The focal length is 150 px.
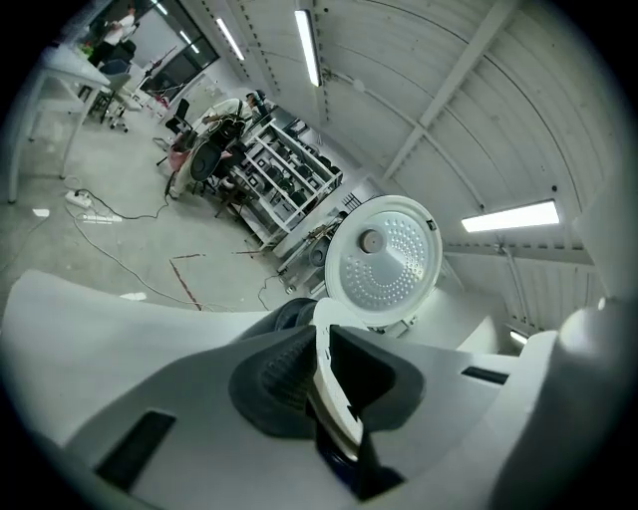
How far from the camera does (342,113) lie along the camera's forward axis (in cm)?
215.8

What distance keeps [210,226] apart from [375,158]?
3093 mm

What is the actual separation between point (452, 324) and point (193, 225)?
4690 millimetres

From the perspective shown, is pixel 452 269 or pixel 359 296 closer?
pixel 359 296

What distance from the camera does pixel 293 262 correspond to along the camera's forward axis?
86.32 inches

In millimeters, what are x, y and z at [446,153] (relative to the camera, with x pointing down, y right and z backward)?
(-1150, 1446, -1266)

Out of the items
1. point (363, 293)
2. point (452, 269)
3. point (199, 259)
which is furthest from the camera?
point (452, 269)

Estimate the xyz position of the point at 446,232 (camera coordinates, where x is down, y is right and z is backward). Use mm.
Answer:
(-384, 2391, -2411)

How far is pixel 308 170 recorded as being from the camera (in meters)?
2.489

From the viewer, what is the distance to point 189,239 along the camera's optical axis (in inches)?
53.07

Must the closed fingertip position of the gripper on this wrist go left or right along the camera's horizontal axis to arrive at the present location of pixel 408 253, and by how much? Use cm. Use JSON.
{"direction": "right", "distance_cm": 16.7}

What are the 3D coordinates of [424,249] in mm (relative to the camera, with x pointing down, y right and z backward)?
(-6, 214, -281)

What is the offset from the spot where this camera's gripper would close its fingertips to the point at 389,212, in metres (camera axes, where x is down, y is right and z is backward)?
(-0.124, 0.112, -0.140)

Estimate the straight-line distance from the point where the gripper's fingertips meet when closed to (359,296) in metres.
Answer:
0.188

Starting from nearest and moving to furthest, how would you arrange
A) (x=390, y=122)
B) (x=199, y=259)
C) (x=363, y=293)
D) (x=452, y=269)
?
(x=363, y=293), (x=199, y=259), (x=390, y=122), (x=452, y=269)

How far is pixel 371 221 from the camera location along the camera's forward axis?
0.820ft

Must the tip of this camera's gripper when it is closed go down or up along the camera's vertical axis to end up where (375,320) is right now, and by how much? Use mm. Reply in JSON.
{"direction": "down", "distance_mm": 88}

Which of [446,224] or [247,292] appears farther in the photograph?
[446,224]

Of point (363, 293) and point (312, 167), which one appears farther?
point (312, 167)

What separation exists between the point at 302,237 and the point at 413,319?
3237mm

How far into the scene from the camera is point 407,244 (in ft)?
0.905

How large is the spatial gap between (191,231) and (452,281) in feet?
17.143

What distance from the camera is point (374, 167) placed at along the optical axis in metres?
2.665

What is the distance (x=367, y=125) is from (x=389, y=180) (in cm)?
112.0

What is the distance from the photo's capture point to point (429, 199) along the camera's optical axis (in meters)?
2.242

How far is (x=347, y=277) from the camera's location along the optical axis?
27.0 cm

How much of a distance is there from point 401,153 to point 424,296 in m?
2.343
